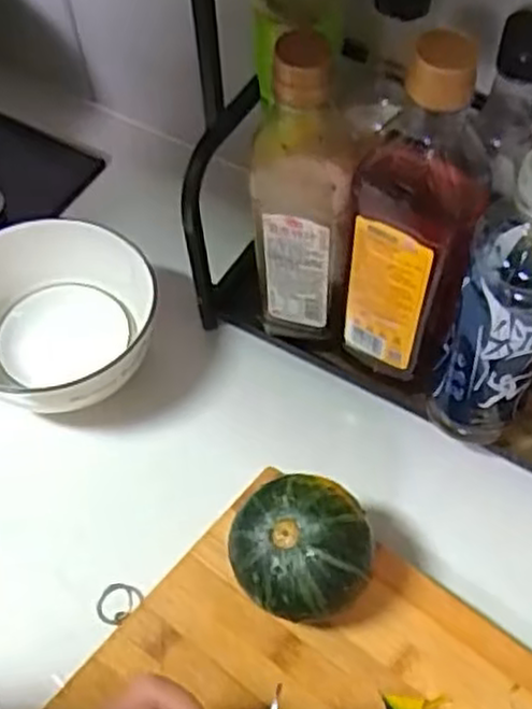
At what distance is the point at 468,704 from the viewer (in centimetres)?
45.7

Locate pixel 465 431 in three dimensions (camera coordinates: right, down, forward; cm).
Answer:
(14.3, 5.8, 54.6)

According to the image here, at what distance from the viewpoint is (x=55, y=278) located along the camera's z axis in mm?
624

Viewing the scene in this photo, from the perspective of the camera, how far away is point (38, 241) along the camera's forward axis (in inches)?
24.23

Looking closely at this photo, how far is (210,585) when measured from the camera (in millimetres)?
511

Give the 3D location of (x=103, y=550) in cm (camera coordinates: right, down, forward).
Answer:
(-12.3, 15.4, 59.7)

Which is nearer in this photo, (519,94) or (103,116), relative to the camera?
(519,94)

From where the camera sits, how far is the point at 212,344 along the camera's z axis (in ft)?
2.200

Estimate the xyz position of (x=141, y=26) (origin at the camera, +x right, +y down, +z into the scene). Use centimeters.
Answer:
(-13.3, -35.1, 94.7)

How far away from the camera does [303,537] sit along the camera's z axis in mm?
456

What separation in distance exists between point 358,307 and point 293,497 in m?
0.147

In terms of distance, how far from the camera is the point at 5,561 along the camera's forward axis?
60.6cm

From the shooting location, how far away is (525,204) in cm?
42.0

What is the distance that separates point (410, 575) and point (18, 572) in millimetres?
303

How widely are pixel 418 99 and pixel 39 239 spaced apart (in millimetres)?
321

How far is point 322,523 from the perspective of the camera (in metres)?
0.460

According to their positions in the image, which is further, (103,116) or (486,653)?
(103,116)

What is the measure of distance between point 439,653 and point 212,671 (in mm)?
146

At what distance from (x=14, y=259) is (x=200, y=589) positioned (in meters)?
0.281

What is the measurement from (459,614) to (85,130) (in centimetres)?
55.1
